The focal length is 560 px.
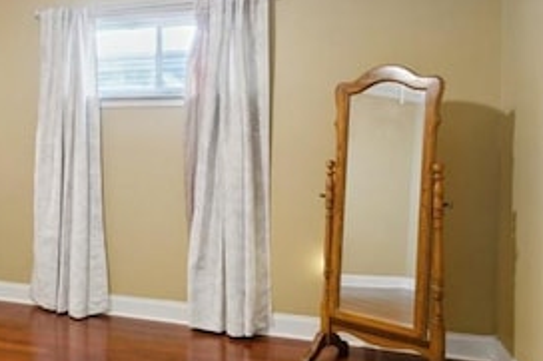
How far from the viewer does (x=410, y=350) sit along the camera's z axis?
10.4 ft

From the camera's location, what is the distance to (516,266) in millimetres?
3311

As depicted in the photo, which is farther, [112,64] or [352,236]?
[112,64]

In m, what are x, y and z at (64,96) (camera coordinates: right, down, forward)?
(-1.50, -0.61, 3.84)

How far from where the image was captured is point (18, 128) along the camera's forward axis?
4053 mm

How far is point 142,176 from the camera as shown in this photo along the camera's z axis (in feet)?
13.0

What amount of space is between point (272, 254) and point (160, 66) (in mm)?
1515

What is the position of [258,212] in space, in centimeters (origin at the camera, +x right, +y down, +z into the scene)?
(-12, 20, 379)

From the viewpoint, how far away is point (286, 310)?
152 inches

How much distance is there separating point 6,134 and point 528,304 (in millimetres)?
3493

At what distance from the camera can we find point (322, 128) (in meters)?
3.75

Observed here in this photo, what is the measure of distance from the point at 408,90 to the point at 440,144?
57 centimetres

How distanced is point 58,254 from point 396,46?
2.68m

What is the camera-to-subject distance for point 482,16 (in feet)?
11.8

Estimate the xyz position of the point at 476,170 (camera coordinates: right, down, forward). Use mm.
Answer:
(1120, -77, 3644)

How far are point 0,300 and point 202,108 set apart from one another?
2.22 meters

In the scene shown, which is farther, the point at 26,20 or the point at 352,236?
the point at 26,20

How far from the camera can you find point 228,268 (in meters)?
3.75

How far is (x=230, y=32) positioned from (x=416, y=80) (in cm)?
121

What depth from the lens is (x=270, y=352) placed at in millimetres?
3595
